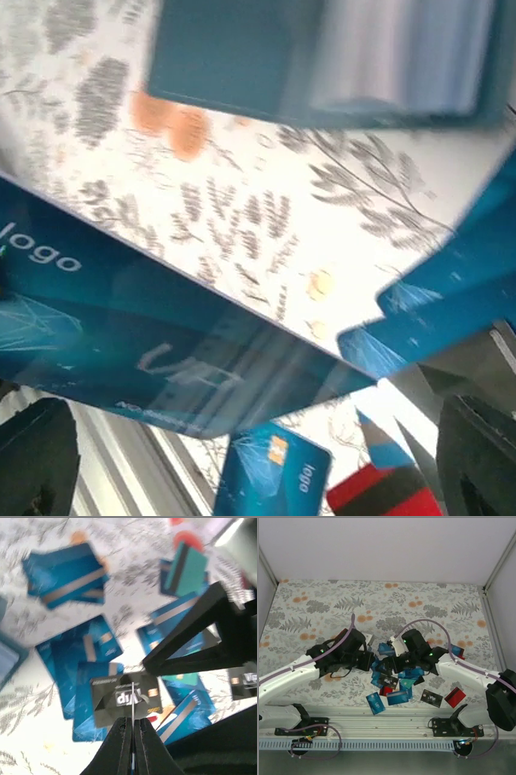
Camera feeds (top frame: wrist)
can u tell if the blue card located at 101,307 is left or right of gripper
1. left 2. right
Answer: 1
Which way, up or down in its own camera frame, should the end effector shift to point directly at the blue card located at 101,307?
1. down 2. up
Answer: 2
